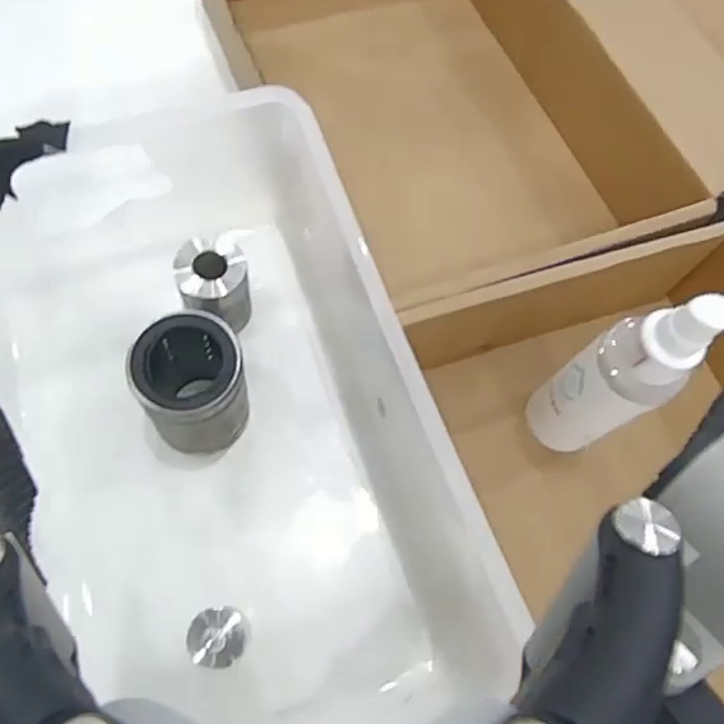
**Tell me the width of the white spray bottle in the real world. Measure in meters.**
~0.040 m.

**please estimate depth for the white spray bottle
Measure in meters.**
~0.251 m.

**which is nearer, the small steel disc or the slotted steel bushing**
The small steel disc.

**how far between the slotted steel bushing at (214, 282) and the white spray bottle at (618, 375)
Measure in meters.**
~0.194 m.

